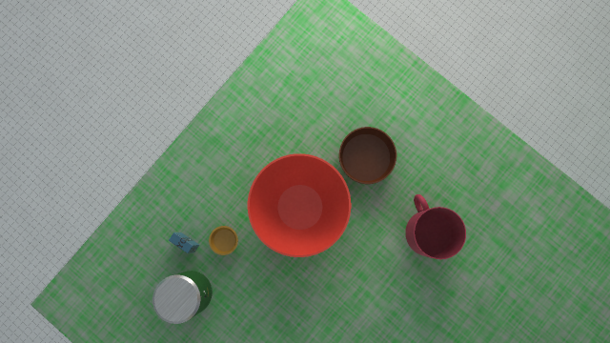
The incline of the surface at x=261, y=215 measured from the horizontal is 59°.
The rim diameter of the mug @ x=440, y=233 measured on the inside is 79 millimeters.
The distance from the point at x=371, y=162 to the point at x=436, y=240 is 175 millimeters.
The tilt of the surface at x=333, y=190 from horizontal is 57°.
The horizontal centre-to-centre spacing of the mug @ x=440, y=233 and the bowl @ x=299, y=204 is 227 millimeters.
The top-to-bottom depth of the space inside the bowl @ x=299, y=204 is 71 millimeters.
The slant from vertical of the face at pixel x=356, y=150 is 90°.
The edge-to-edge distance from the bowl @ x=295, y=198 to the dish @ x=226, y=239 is 53 millimeters.
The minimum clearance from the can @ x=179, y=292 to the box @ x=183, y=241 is 31 millimeters.
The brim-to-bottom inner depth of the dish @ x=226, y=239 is 12 millimeters.
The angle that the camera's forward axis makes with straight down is 7°.
